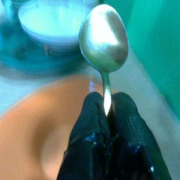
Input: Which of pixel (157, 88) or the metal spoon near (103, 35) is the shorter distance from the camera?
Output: That would be the metal spoon near (103, 35).
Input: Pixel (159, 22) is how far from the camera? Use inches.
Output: Somewhere near 9.7 inches.
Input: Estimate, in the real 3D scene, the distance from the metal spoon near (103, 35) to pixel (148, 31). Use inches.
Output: That's roughly 7.6 inches.
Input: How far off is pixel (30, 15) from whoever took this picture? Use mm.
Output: Depth: 315 millimeters.
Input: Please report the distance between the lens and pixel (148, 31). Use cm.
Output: 27.7 centimeters from the camera.
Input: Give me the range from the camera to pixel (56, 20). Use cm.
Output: 34.1 centimeters from the camera.
